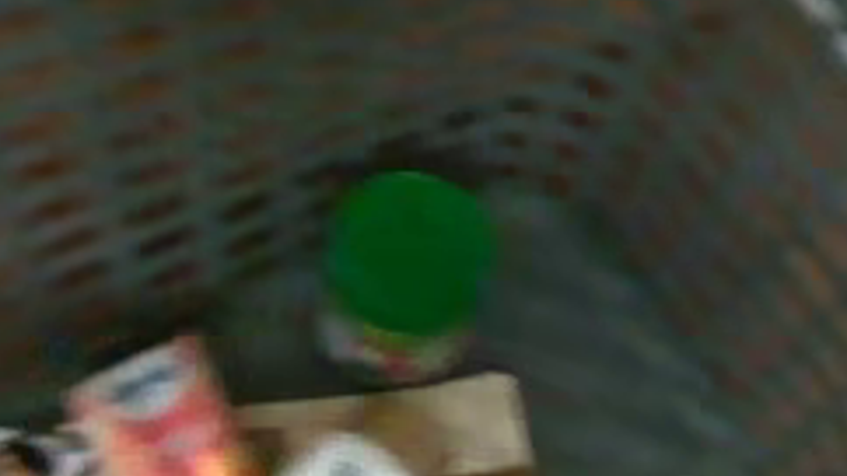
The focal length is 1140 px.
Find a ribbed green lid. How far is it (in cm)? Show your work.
Location: (414, 236)
Opposite edges: (391, 329), (430, 176)
Apparent span = sqrt((430 - 391)^2 + (329 - 176)^2) = 158 px
Physical span: about 6.6 cm
Distance from the camera = focal length * physical span / apparent span = 1140 * 6.6 / 158 = 47.6 cm
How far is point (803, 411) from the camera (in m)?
0.503
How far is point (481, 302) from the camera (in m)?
0.553
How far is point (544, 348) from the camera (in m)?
0.549
